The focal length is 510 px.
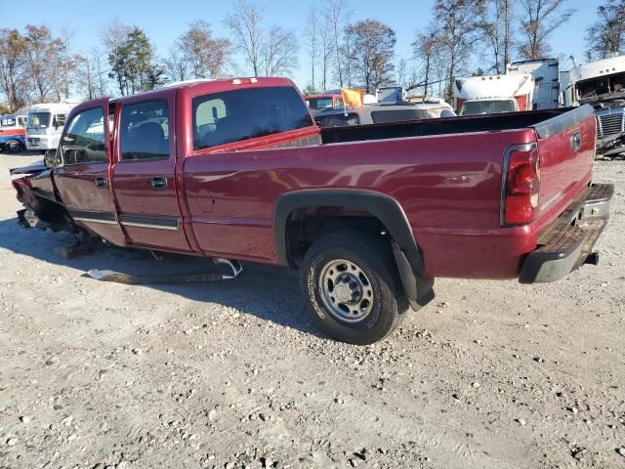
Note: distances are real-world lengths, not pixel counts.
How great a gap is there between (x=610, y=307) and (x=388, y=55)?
1885 inches

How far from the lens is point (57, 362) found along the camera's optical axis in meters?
3.71

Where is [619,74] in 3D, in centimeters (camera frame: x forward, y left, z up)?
(1511, -908, 472)

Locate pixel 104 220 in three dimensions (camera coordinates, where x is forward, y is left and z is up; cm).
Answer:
(520, 212, 14)

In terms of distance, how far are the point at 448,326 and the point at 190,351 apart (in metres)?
1.93

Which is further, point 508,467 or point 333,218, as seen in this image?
point 333,218

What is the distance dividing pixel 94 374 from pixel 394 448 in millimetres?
2118

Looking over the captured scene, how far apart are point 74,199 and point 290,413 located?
12.6 feet

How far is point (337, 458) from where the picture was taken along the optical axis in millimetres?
2525

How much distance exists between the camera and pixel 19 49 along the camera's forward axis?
2055 inches

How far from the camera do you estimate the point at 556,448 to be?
2.49m

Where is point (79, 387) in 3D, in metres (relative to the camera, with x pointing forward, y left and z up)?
(3.34, 1.52, -1.00)

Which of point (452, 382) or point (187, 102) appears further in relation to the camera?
point (187, 102)

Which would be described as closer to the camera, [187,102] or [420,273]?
[420,273]

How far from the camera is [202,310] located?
448 cm

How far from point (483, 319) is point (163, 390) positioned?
2381 mm

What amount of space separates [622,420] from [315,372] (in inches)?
68.1

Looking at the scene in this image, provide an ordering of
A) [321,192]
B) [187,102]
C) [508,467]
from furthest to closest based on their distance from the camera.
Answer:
[187,102]
[321,192]
[508,467]

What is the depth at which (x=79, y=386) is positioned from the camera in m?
3.36

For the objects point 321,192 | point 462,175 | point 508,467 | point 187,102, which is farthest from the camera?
point 187,102

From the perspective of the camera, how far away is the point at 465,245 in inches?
117

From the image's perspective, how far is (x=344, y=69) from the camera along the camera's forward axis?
4769cm

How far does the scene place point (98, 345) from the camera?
3945 millimetres
